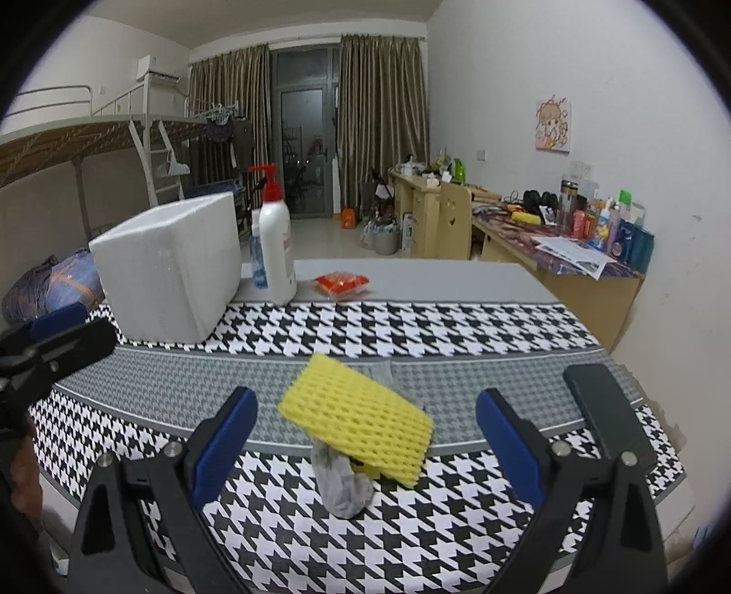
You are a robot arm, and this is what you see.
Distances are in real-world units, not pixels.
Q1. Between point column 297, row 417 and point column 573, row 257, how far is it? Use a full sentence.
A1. Taking depth into account, point column 573, row 257 and point column 297, row 417 are 809 millimetres apart.

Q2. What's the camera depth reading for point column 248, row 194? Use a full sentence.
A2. The camera sees point column 248, row 194 at a depth of 3369 millimetres.

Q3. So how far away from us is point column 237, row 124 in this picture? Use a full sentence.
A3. The estimated depth of point column 237, row 124 from the camera is 2610 millimetres.

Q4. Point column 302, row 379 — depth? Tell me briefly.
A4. Point column 302, row 379 is at a depth of 181 millimetres.

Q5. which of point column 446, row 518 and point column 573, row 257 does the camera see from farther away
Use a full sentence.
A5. Measured from the camera, the farther of point column 446, row 518 and point column 573, row 257 is point column 573, row 257.

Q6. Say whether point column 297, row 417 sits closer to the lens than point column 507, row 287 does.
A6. Yes

